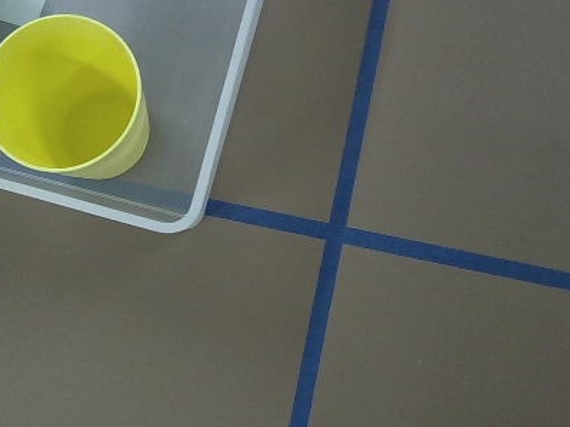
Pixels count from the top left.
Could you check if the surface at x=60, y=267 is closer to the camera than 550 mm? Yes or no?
yes
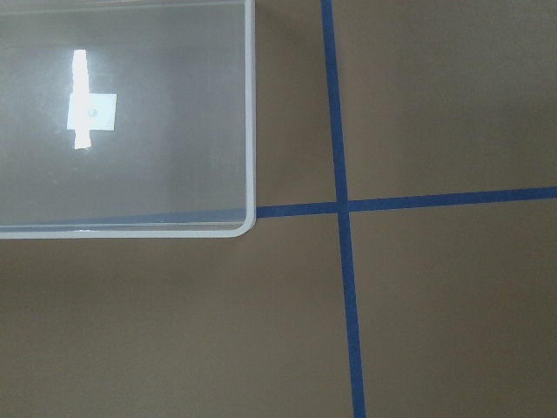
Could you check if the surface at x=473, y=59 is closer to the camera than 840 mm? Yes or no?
yes
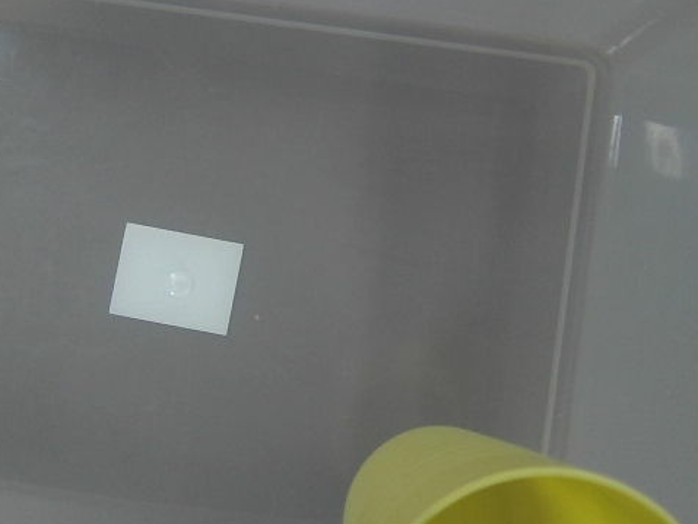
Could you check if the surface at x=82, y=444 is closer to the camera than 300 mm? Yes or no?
yes
